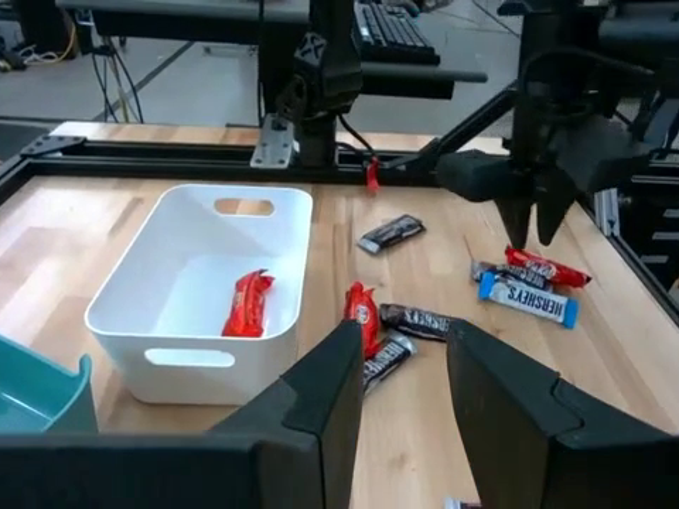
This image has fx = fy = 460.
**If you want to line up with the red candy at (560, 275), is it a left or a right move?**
Right.

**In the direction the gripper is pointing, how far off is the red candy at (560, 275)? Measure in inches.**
Approximately 13.0 inches.

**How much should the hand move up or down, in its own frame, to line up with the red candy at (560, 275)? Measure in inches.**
Down 4.6 inches.

